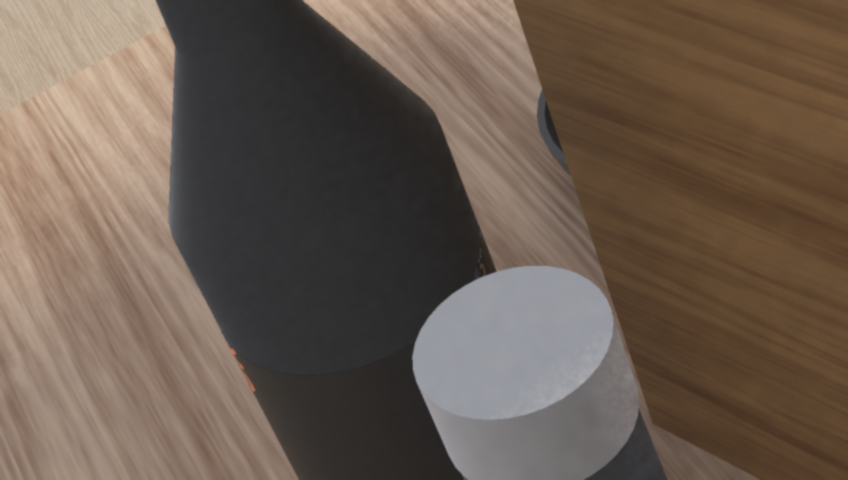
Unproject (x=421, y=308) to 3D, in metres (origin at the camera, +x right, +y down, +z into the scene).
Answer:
(-0.001, 0.018, 0.509)

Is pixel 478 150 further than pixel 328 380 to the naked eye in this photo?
Yes

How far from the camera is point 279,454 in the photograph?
0.711m

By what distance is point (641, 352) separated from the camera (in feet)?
2.099

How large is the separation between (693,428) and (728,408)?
3.0cm

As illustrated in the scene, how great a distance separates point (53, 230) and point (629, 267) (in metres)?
0.327

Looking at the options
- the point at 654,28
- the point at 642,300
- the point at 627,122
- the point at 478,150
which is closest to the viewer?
the point at 654,28

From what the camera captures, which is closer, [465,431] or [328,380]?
[465,431]

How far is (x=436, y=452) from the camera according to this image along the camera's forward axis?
1.764 ft

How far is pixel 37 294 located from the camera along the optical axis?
81.9 centimetres

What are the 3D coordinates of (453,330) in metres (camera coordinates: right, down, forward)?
(0.004, 0.013, 0.291)

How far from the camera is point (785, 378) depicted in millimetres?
583

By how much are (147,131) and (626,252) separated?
1.106 ft

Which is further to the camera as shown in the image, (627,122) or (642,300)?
(642,300)

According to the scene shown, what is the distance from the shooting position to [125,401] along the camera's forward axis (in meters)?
0.756

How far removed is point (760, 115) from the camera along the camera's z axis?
502 millimetres

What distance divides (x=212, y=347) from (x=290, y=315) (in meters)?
0.269

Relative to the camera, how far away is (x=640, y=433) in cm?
29.5

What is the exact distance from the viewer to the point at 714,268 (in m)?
0.570

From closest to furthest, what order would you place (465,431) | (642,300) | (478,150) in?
1. (465,431)
2. (642,300)
3. (478,150)

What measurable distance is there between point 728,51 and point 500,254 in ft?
0.883

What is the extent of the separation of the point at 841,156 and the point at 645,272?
12.3 cm

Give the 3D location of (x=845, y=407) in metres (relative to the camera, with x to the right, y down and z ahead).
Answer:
(0.121, 0.048, 0.569)
